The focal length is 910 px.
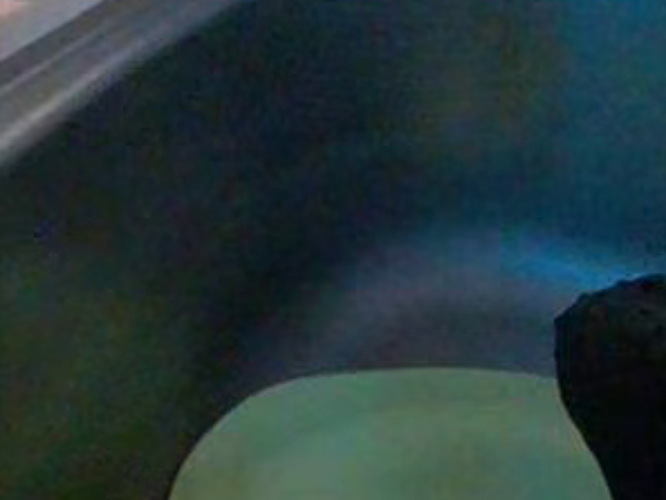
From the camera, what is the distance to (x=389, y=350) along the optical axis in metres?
0.405

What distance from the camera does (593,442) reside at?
0.104 meters

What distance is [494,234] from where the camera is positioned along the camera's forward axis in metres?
0.423

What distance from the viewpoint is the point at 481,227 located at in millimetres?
421

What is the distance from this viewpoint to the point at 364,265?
0.411 m

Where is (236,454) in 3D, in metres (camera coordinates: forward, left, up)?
(0.350, 0.038, -0.079)

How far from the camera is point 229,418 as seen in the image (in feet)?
1.189

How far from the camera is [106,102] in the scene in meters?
0.279

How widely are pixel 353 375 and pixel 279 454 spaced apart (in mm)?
53

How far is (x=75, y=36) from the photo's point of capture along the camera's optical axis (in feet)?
0.981

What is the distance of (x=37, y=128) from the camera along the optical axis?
25.7 centimetres

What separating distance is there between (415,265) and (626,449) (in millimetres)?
325

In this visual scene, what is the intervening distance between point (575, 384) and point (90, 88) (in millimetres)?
207

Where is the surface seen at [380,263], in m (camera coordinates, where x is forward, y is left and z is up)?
(0.414, -0.020, -0.006)

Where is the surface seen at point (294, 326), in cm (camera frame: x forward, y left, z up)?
(39.1, 1.7, -3.3)
